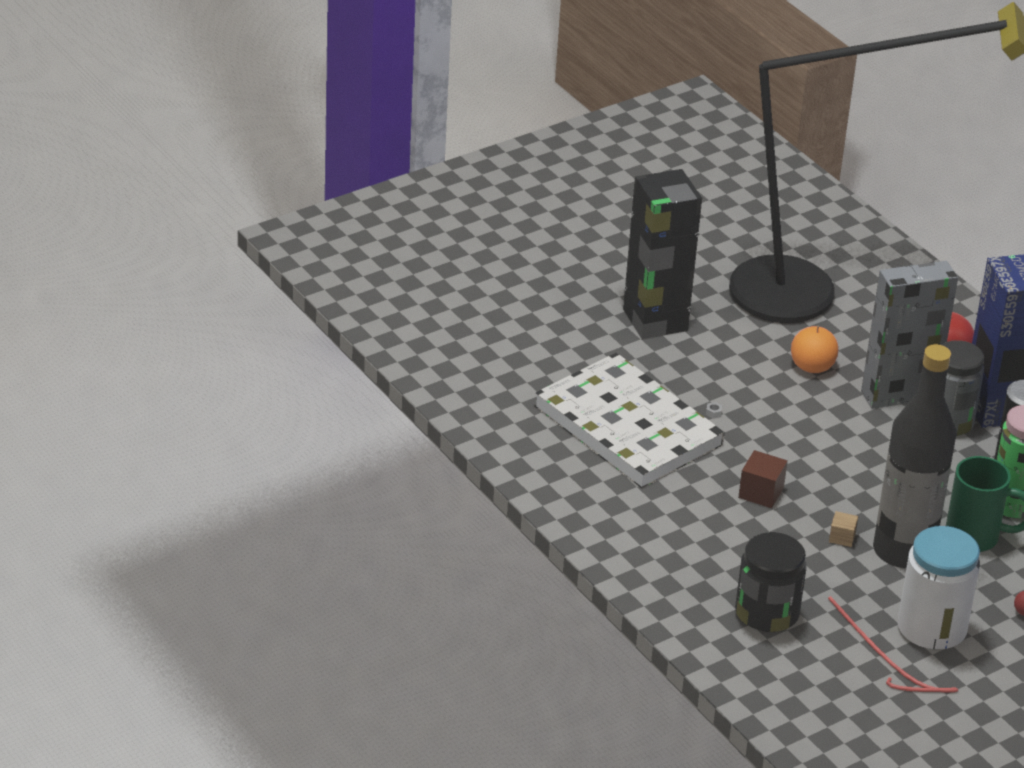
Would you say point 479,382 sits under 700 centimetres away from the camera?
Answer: yep
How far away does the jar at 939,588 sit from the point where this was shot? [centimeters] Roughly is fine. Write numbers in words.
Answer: three hundred fifty-one centimetres
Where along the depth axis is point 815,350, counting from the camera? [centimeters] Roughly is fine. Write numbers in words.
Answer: three hundred ninety-four centimetres
